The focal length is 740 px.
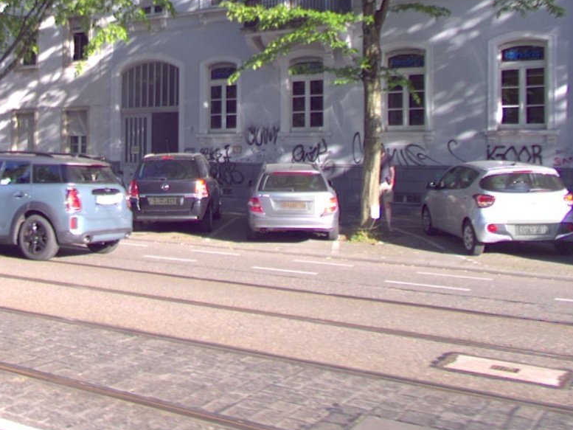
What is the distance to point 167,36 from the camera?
2201 cm

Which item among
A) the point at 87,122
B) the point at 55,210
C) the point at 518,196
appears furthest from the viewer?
the point at 87,122

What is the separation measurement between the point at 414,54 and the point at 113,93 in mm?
9583

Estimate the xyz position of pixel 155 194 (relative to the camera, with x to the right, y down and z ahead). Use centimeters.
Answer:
(-194, -28, 1077)

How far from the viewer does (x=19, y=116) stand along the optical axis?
81.5 feet

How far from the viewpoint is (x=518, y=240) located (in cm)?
1269

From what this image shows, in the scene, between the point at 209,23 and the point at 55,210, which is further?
the point at 209,23

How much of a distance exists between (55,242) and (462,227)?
713 centimetres

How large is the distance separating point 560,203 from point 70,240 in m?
7.76

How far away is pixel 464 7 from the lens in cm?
1832

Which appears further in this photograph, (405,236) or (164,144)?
(164,144)

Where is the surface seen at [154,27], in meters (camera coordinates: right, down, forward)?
(-4.06, -5.63, 22.16)

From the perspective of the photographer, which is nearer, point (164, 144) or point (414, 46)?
point (414, 46)

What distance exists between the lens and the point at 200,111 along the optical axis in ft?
70.8

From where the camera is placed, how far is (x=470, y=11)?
18.3 m

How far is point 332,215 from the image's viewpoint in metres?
14.0

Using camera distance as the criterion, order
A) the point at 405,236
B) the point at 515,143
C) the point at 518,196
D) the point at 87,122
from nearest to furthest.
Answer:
the point at 518,196 < the point at 405,236 < the point at 515,143 < the point at 87,122

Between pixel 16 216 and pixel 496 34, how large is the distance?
12323 millimetres

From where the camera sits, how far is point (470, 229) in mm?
13252

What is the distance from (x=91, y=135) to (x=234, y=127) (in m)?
4.72

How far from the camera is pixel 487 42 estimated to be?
18133 mm

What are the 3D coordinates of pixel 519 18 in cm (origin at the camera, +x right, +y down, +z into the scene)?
(524, -444, 1779)

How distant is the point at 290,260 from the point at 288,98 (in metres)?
8.84
